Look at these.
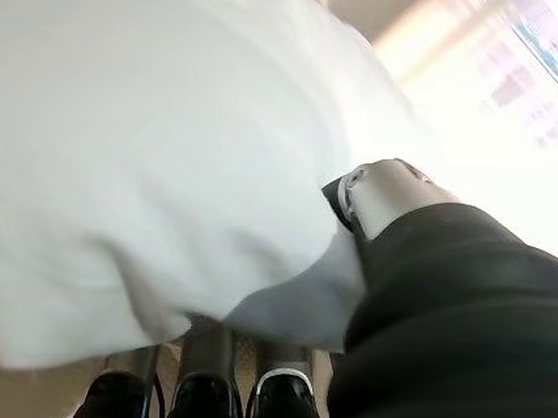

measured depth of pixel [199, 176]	9.6 cm
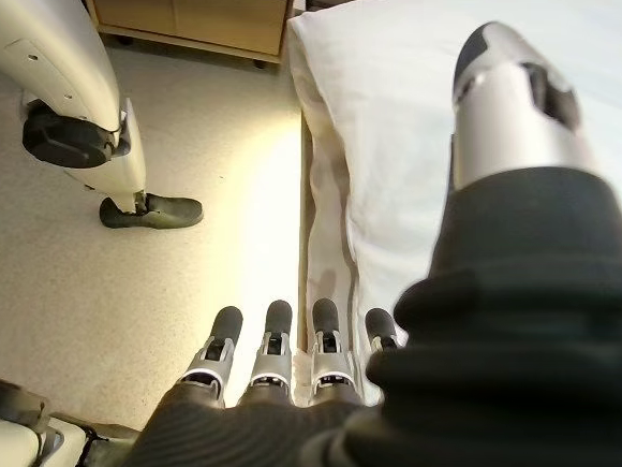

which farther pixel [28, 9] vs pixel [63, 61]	pixel [63, 61]
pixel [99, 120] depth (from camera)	39.0 cm
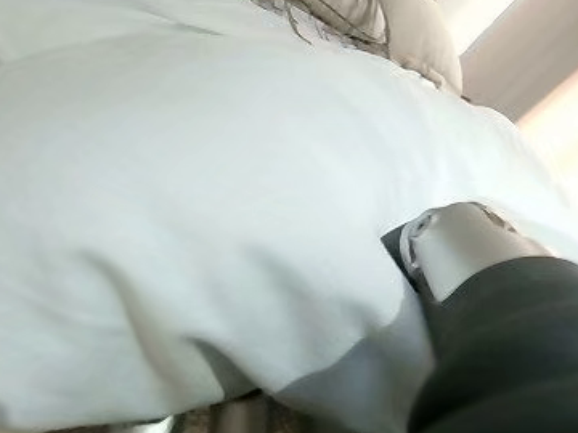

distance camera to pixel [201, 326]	9.2 cm
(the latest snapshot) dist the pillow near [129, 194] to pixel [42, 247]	1.7 cm
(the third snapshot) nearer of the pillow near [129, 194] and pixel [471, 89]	the pillow near [129, 194]
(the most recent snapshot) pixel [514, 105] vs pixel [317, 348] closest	pixel [317, 348]
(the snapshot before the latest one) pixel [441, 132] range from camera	32.8 cm
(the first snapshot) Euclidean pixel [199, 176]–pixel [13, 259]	4.6 cm
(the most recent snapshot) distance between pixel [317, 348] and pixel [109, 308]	4.1 cm
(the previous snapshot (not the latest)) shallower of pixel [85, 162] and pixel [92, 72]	pixel [92, 72]
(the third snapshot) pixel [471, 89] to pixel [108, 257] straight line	351.7 cm
